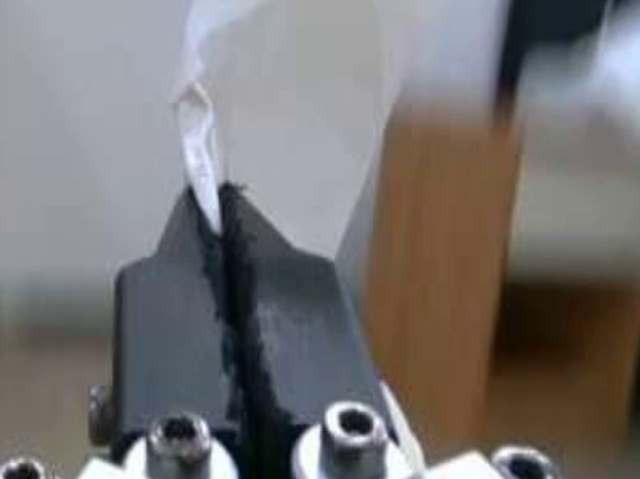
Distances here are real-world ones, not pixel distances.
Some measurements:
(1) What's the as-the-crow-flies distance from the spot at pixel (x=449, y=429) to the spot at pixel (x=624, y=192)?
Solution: ~43 cm
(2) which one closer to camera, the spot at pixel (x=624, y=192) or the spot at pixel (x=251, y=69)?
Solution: the spot at pixel (x=251, y=69)
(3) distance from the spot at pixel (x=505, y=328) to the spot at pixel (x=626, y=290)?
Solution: ~21 cm
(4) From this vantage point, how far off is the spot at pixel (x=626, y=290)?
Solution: ~156 cm
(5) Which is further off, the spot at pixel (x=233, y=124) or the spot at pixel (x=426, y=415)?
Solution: the spot at pixel (x=426, y=415)
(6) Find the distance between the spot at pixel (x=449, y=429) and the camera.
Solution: ~140 cm
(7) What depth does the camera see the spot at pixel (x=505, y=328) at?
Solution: ~165 cm
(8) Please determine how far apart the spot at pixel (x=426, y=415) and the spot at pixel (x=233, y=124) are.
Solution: ~132 cm
